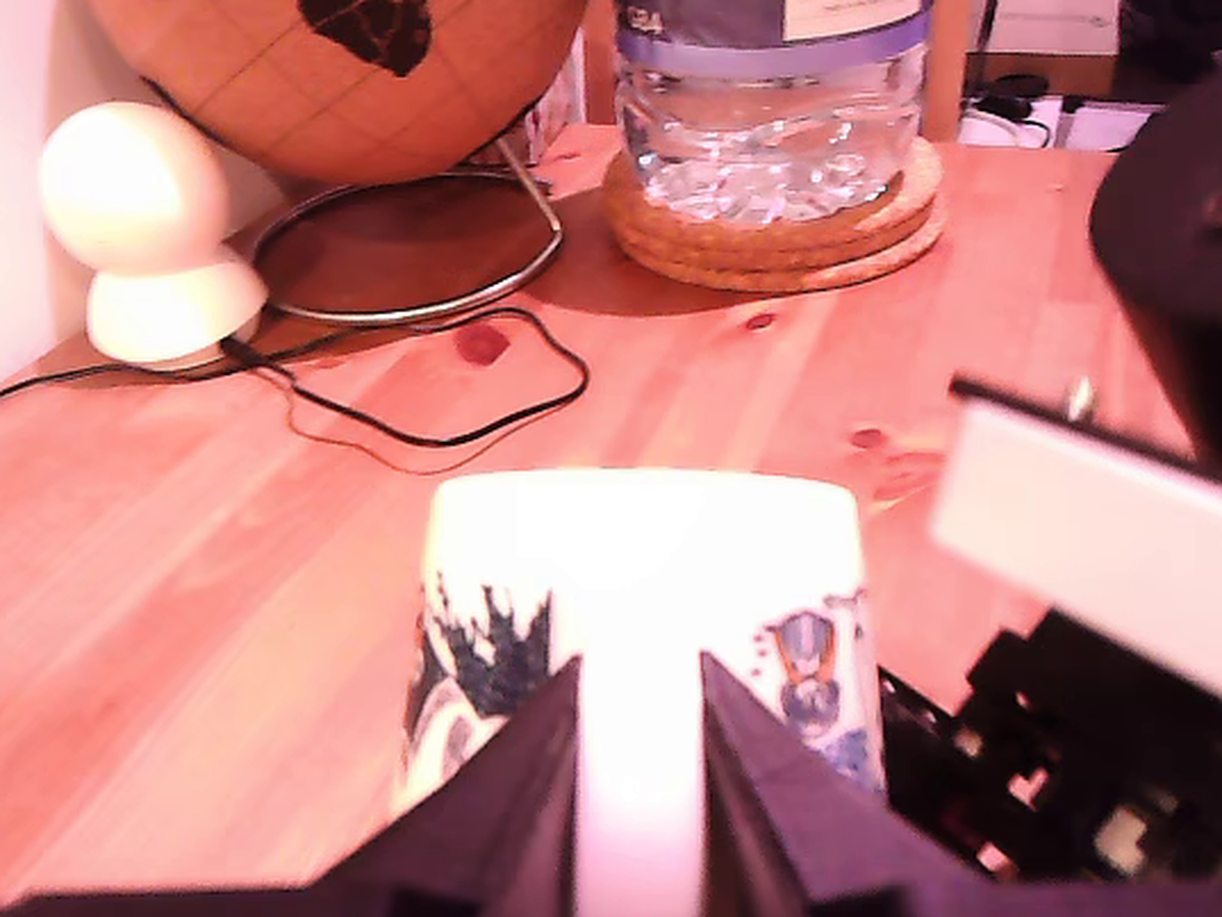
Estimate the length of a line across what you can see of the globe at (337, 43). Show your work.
Real span ≈ 20.7 cm
Edge pixels: (112, 43), (570, 43)
Span in the image = 570 - 112 = 458 px
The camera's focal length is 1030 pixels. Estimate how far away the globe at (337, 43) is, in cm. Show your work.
Depth = focal length · real span / span in the image = 1030 · 20.7 / 458 = 46.6 cm
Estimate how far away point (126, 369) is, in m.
0.519
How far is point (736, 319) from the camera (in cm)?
51.2
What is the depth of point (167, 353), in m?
0.501
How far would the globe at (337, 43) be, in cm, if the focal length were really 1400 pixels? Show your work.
Depth = focal length · real span / span in the image = 1400 · 20.7 / 458 = 63.3 cm
